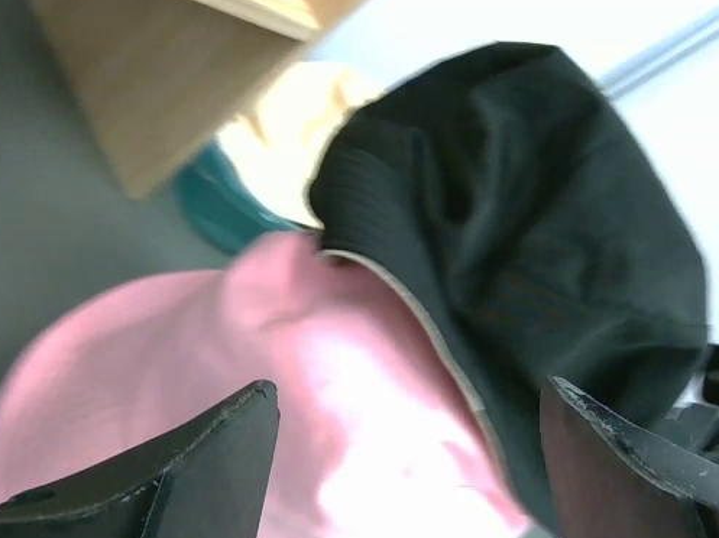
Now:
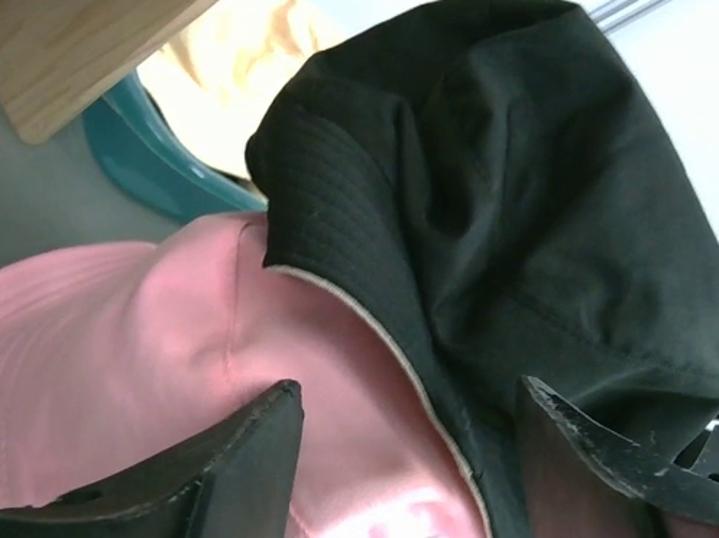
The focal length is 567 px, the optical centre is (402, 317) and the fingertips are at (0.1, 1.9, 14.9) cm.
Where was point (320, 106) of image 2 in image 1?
[358, 141]
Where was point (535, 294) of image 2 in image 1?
[529, 264]
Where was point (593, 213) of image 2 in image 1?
[573, 200]
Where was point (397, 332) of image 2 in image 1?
[417, 299]
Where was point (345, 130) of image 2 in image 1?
[376, 156]
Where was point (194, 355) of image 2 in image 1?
[263, 325]
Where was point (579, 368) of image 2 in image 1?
[567, 321]
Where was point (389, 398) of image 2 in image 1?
[415, 352]
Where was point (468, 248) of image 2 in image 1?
[472, 231]
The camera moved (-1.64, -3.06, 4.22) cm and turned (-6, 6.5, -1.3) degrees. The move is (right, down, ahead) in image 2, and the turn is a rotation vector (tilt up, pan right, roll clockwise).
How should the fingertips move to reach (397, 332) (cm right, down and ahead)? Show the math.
Same point in image 1: (417, 299)
Lens distortion: small
Corrected for the turn = (417, 299) rotated by (6, -6.5, 1.3) degrees = (353, 239)
Parallax in y = 239 - 332 = -93 px
Pixels from centre = 239 - 317 = -78 px
Depth = (focal length × move down - pixels from centre × move ahead) / parallax = (567 × (-3.06) - (-78) × 4.22) / (-93) = (-1735.02 - (-329.16)) / (-93) = -1405.86 / (-93) = 15.1 cm
Right of the camera = (x - centre x) × depth / focal length = (397 - 402) × 15.1 / 567 = -0.1 cm
Down from the camera = (y - centre y) × depth / focal length = (332 - 317) × 15.1 / 567 = 0.4 cm
Offset = (right, down, depth) - fingertips = (-0.1, 0.4, 15.1) - (0.1, 1.9, 14.9) = (-0.2, -1.5, 0.2) cm
Would closing now pinch that exact spot? maybe
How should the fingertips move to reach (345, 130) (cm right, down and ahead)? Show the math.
Same point in image 1: (376, 156)
Lens distortion: small
Corrected for the turn = (376, 156) rotated by (6, -6.5, 1.3) degrees = (313, 86)
Parallax in y = 86 - 130 = -44 px
Pixels from centre = 86 - 317 = -231 px
Depth = (focal length × move down - pixels from centre × move ahead) / parallax = (567 × (-3.06) - (-231) × 4.22) / (-44) = (-1735.02 - (-974.82)) / (-44) = -760.2 / (-44) = 17.3 cm
Right of the camera = (x - centre x) × depth / focal length = (345 - 402) × 17.3 / 567 = -1.7 cm
Down from the camera = (y - centre y) × depth / focal length = (130 - 317) × 17.3 / 567 = -5.7 cm
Offset = (right, down, depth) - fingertips = (-1.7, -5.7, 17.3) - (0.1, 1.9, 14.9) = (-1.8, -7.6, 2.4) cm
Would closing now pinch that exact spot? no
